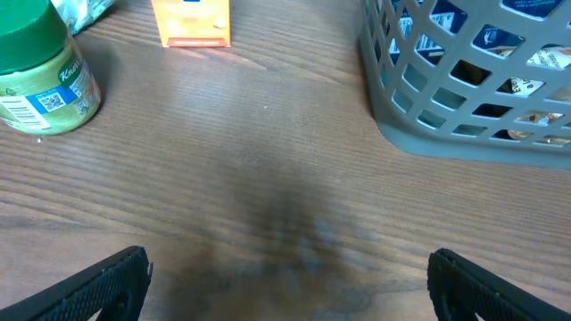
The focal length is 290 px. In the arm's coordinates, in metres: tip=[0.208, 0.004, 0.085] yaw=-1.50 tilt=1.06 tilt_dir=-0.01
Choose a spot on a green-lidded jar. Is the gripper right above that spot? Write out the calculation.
Green-lidded jar: at (50, 96)
Where the gripper would land: (263, 306)
Error right in the image ≈ -0.152 m
Error up in the image ≈ 0.116 m
Image right, in the arm's axes = (cos(yaw), sin(yaw)) = (cos(-1.50), sin(-1.50)) = (0.071, -0.997)
Image up, in the arm's axes = (-sin(yaw), cos(yaw)) = (0.997, 0.071)
Move = error right * image right + error up * image up = -0.152 * (0.071, -0.997) + 0.116 * (0.997, 0.071) = (0.105, 0.160) m
New position = tip + move = (0.208, 0.004) + (0.105, 0.160) = (0.313, 0.164) m
Length of the move = sqrt(0.105^2 + 0.160^2) = 0.191 m
Lined up (within 0.02 m)? 0.191 >= 0.02, so no
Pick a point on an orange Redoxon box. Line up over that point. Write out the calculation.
Orange Redoxon box: at (193, 20)
Where the gripper would land: (263, 306)
Error right in the image ≈ -0.082 m
Error up in the image ≈ 0.234 m
Image right, in the arm's axes = (cos(yaw), sin(yaw)) = (cos(-1.50), sin(-1.50)) = (0.071, -0.997)
Image up, in the arm's axes = (-sin(yaw), cos(yaw)) = (0.997, 0.071)
Move = error right * image right + error up * image up = -0.082 * (0.071, -0.997) + 0.234 * (0.997, 0.071) = (0.227, 0.098) m
New position = tip + move = (0.208, 0.004) + (0.227, 0.098) = (0.435, 0.102) m
Length of the move = sqrt(0.227^2 + 0.098^2) = 0.247 m
Lined up before moving (within 0.02 m)? 0.247 >= 0.02, so no
